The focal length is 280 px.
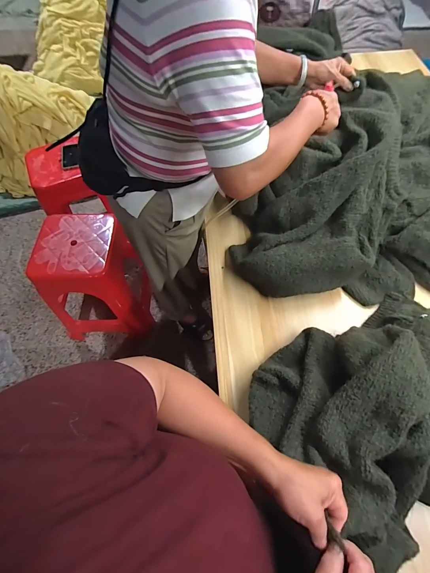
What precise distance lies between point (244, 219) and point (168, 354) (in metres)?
0.847

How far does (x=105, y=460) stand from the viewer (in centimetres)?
19.8

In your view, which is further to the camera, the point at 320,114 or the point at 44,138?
the point at 44,138

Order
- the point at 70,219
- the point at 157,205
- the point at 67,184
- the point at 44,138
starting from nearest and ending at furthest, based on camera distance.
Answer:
the point at 157,205
the point at 70,219
the point at 67,184
the point at 44,138

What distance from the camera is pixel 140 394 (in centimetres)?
28.4

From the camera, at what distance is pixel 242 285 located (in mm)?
714

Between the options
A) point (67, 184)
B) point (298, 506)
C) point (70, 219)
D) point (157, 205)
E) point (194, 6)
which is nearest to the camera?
point (298, 506)

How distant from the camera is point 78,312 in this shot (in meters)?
1.468

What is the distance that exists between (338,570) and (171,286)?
809 mm

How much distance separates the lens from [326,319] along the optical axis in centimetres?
66.9

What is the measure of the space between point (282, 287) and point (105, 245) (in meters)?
0.756

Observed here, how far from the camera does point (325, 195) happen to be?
2.096 ft

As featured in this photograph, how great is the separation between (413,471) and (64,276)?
1074mm

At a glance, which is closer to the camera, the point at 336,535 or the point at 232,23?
the point at 336,535

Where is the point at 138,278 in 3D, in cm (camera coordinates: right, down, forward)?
(-42.6, -4.5, 156.3)

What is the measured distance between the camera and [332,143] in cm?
66.1

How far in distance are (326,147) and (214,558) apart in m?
0.746

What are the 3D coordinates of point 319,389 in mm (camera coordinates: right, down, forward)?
(180, 176, 484)

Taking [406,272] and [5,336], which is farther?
[5,336]

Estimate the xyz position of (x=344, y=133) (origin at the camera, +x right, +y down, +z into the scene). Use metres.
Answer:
(0.307, -0.365, 0.671)

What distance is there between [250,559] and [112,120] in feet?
2.207

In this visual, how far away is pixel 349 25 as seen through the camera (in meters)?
2.026

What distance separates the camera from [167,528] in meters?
0.205
